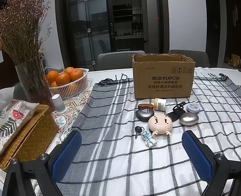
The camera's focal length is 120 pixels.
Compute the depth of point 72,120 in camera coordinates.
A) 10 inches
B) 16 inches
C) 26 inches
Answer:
B) 16 inches
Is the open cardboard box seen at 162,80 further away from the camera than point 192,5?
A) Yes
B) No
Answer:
B) No
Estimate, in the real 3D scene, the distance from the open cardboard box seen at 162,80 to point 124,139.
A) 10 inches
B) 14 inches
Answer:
A) 10 inches
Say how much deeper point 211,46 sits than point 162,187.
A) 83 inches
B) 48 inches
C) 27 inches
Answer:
A) 83 inches
